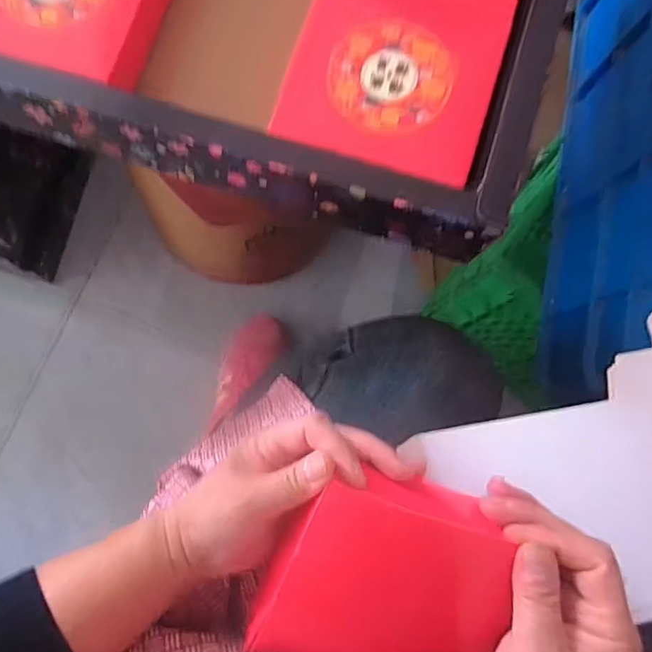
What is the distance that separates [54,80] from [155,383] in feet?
1.705

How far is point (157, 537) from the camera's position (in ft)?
0.883

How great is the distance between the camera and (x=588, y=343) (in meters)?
0.453

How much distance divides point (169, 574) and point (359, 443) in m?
0.131

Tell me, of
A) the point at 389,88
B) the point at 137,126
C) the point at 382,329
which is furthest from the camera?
the point at 382,329

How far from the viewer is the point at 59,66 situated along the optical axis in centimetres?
31.7

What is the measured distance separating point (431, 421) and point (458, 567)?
8.8 centimetres

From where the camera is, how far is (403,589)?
0.312m

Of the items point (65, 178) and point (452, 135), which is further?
point (65, 178)

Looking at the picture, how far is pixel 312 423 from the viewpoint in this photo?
277 mm

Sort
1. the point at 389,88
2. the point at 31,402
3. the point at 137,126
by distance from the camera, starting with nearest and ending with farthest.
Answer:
the point at 137,126, the point at 389,88, the point at 31,402

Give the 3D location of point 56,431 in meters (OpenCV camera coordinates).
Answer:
(-0.408, 0.159, 0.695)

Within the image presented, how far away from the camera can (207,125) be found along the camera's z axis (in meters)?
0.298

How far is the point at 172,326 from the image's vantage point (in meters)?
0.755

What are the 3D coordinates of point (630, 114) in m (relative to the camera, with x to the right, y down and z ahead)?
(0.246, -0.174, 0.472)

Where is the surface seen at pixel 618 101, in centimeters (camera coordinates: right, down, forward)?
(24.8, -19.5, 49.5)

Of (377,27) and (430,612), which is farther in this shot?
(377,27)

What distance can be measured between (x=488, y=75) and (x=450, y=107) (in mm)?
34

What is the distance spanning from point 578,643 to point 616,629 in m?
0.019

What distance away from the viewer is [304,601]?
12.00 inches

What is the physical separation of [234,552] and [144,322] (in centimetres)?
55.3

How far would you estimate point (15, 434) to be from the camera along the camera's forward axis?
675 mm

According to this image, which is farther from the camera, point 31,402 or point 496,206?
point 31,402
